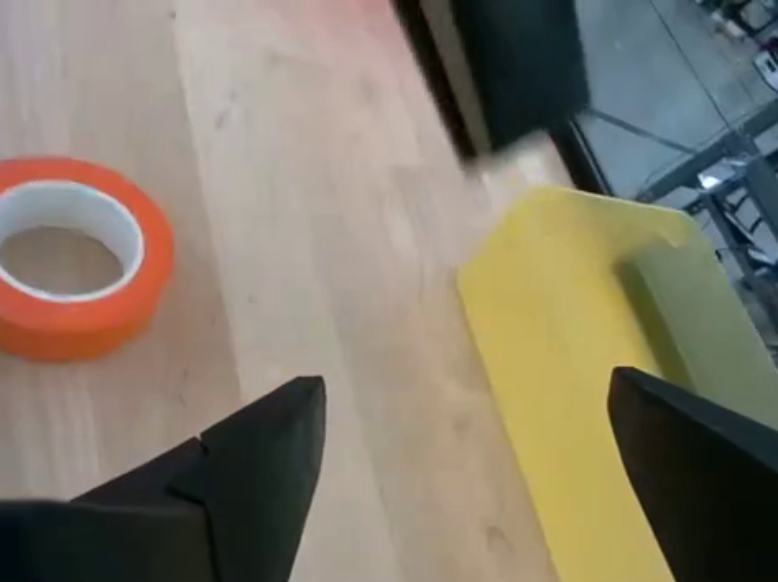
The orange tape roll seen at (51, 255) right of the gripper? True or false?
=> false
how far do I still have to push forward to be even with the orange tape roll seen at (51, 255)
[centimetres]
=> 7.6 cm more.
